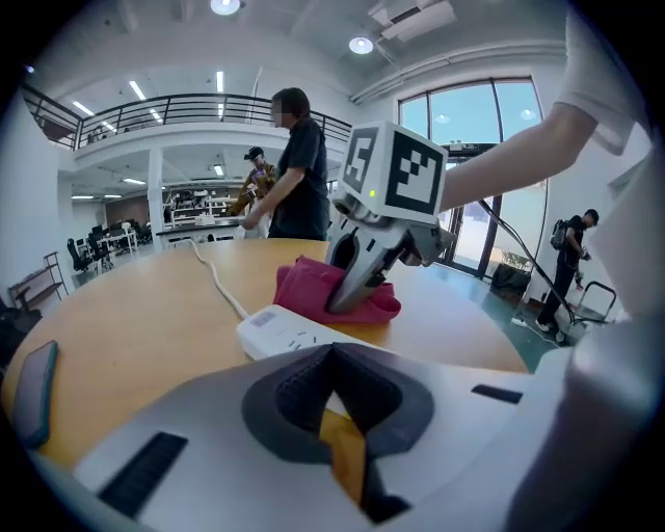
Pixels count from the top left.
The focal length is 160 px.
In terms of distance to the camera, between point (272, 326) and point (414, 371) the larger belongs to point (272, 326).
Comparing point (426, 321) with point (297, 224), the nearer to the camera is point (426, 321).
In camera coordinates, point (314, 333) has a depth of 5.7 in.
